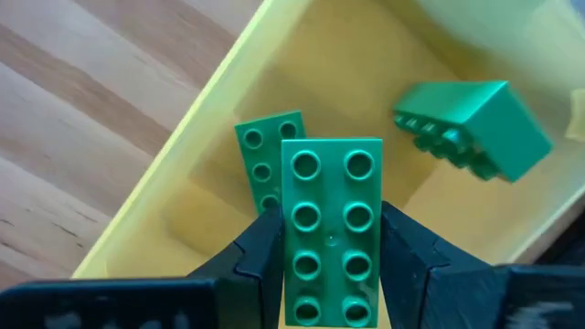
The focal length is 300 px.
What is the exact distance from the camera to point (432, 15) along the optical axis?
0.13m

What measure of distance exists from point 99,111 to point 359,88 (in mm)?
136

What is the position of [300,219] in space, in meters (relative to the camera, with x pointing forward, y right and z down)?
(0.094, 0.001, 0.017)

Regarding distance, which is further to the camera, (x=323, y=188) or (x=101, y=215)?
(x=101, y=215)

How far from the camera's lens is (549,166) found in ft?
0.40

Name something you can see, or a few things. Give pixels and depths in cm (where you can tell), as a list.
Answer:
- yellow bin [197, 119]
- green block [331, 232]: 9.3 cm

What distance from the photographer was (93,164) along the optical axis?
0.16 metres

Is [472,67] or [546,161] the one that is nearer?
[546,161]

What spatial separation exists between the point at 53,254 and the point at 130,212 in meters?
0.11

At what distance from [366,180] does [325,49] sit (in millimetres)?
87

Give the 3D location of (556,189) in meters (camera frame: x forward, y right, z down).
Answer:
(0.112, 0.098, 0.009)

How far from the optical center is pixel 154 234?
171 millimetres

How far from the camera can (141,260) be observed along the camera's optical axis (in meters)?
0.17

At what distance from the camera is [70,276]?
173mm

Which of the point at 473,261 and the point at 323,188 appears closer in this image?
the point at 473,261

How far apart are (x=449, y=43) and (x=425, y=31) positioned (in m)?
0.01

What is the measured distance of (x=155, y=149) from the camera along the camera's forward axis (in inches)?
6.26

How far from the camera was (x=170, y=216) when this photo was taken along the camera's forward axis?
0.554ft
